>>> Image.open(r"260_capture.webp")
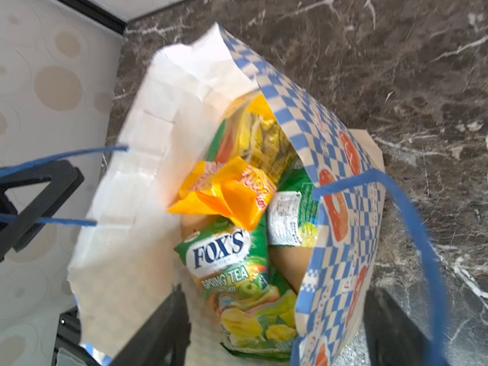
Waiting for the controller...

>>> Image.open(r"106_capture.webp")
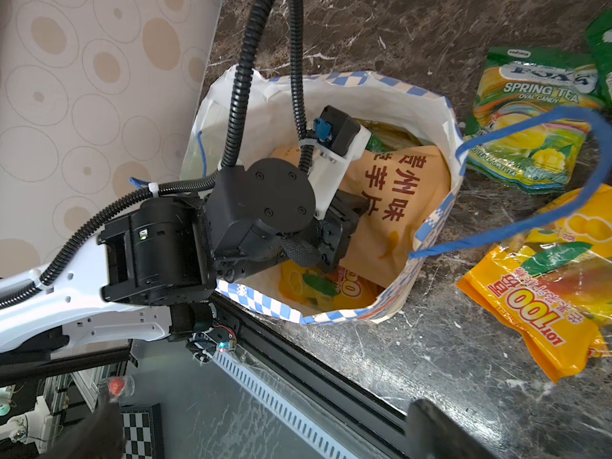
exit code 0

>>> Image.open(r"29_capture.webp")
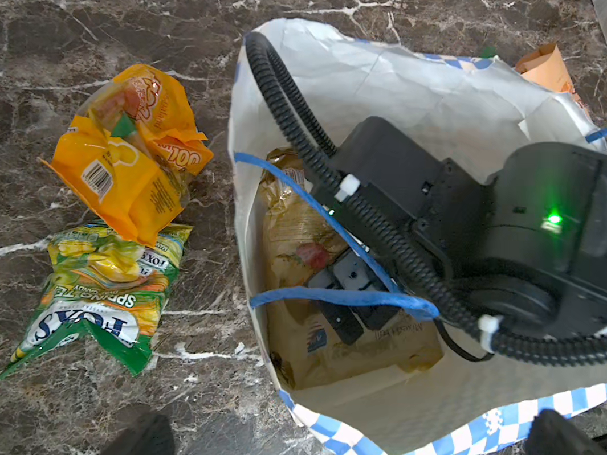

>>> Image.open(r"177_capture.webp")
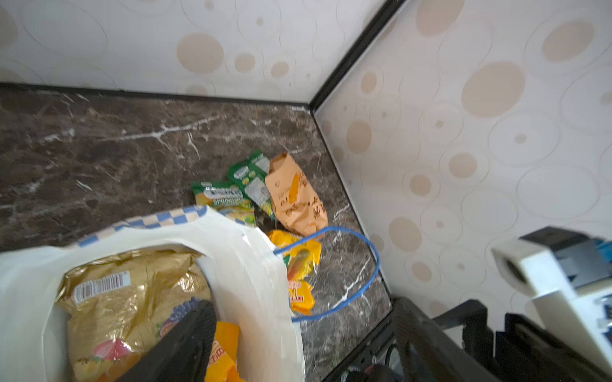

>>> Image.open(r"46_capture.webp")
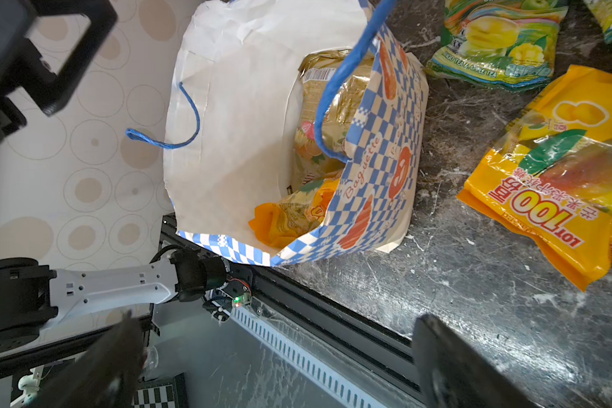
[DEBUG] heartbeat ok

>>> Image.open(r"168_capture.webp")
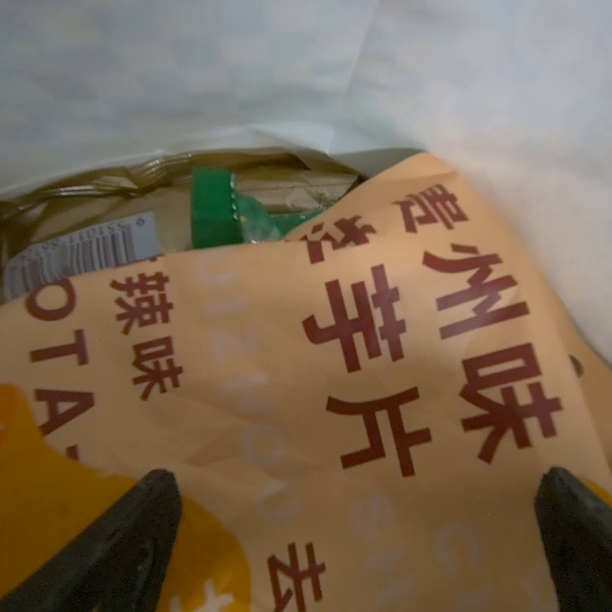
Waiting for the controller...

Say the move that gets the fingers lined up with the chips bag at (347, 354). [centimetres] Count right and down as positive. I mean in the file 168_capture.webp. (-0.1, -2.5)
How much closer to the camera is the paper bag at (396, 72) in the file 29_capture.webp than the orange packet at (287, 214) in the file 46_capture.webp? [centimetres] 7.4
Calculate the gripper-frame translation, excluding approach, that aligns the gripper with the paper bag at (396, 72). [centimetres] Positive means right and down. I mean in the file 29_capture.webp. (3.9, -5.2)
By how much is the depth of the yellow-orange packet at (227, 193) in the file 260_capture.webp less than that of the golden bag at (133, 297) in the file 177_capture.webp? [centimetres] 4.9
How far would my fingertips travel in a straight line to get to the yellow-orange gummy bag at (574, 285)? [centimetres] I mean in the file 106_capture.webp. 36.8
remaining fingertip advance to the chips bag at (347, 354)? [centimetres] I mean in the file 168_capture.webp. 2.3
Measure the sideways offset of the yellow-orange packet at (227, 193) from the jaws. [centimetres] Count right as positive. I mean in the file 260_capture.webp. -4.3
